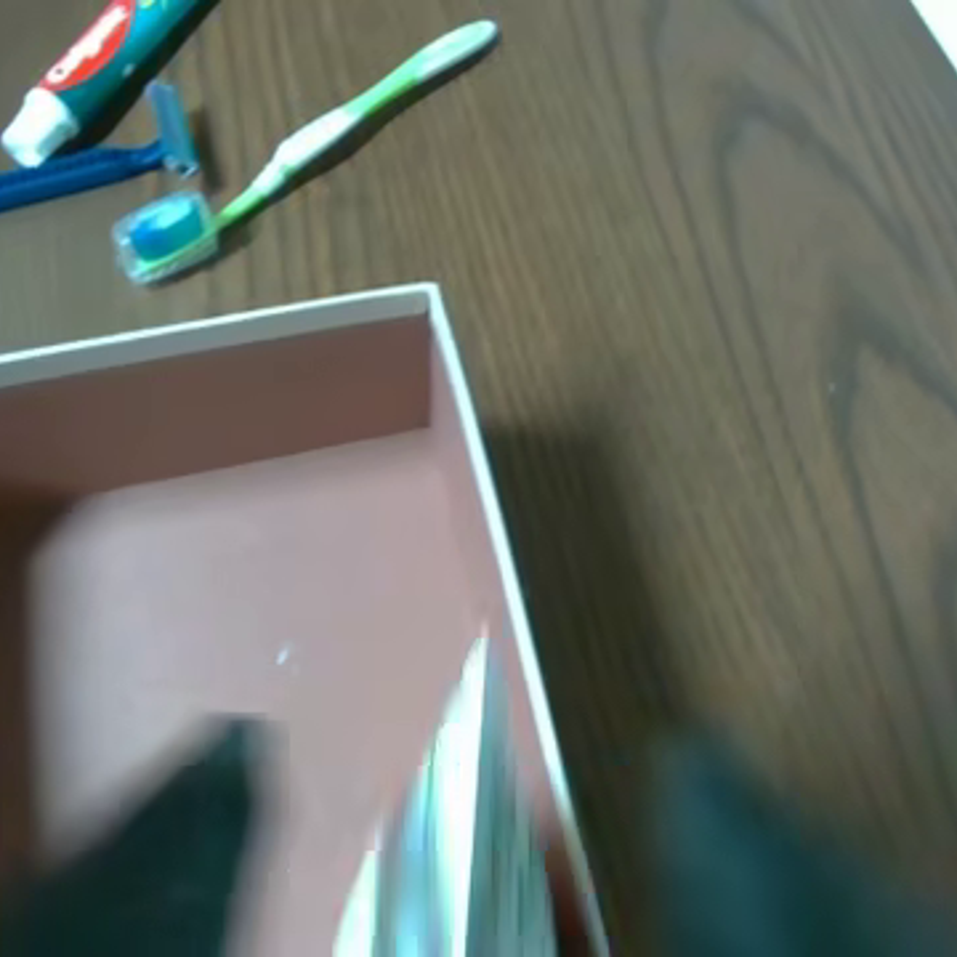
- If a crop mistakenly cut the toothpaste tube @ (x=73, y=78) out of the photo, which half was kept, right or left?
A: left
B: right
- B
- If the gripper was sweeping leftward in the camera view to line up with the toothpaste tube @ (x=73, y=78) and stopped now, which describes its error, stopped short or overshot?
A: stopped short
B: overshot
- A
- Counting everything to the gripper's right as seen by the camera, is the green toothbrush @ (x=168, y=235) one of the things counted?
A: no
B: yes
- A
- The green toothbrush @ (x=168, y=235) sits toward which compass direction, east or west, if this photo was taken with the camera level and looking south?
A: west
B: east
- B
